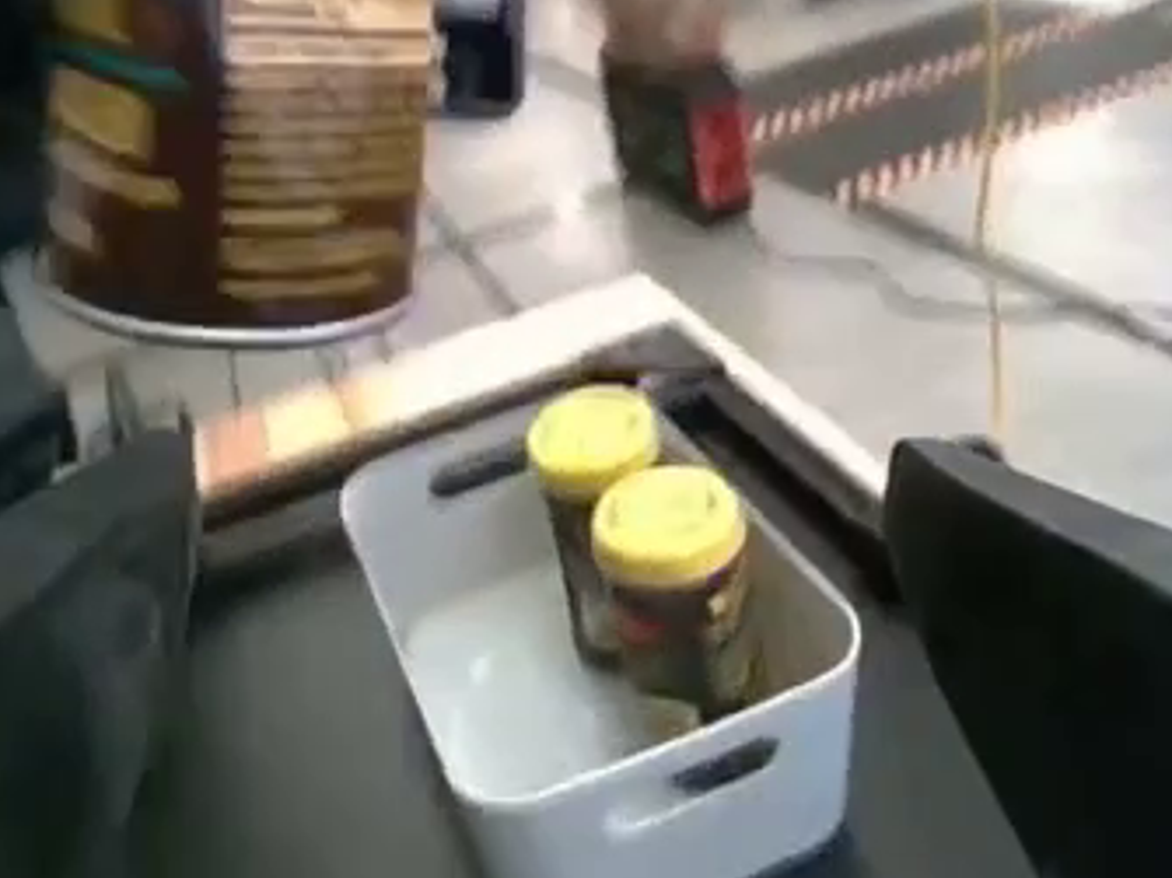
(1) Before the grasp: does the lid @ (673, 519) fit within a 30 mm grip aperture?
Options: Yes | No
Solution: No
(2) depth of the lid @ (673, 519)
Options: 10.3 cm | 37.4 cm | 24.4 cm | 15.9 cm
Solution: 37.4 cm
